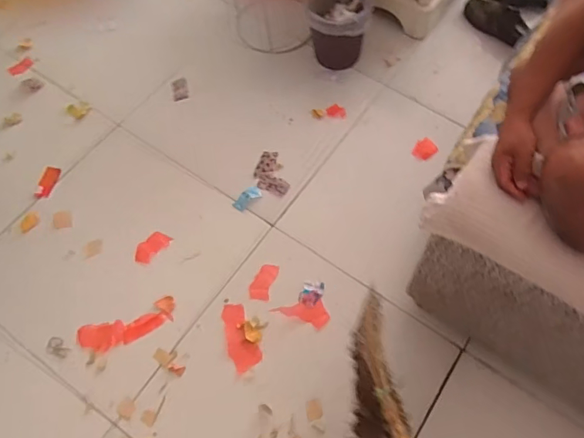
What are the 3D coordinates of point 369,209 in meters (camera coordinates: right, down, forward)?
(0.229, -0.029, 1.327)

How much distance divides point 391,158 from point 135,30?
3.527 ft

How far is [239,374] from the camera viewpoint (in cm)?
117.3

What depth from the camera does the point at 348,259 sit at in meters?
1.279

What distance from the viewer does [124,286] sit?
4.302 feet

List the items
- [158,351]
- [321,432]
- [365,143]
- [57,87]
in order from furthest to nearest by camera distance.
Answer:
[57,87], [365,143], [158,351], [321,432]

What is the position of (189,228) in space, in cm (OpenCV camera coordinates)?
(-28.3, 2.4, 135.2)

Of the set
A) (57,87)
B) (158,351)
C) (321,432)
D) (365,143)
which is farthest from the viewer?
(57,87)

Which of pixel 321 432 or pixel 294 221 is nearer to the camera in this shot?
pixel 321 432

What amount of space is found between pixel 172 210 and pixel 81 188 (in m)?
0.295

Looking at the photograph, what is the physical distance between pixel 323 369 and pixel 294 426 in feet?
0.472

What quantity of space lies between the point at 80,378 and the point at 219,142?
2.441 ft

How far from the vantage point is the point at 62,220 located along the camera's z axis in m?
1.414

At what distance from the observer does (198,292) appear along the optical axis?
1281 mm

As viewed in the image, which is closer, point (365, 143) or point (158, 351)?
point (158, 351)

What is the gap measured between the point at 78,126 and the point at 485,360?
1432mm

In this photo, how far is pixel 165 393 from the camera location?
1.177 metres

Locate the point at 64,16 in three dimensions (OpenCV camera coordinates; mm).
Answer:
(-830, -749, 1800)

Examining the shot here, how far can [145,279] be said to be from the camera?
1309 millimetres

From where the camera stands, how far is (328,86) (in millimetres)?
1546

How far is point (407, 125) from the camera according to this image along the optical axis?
141.9 cm

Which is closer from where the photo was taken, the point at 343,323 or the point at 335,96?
the point at 343,323

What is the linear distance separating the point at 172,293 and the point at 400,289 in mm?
611
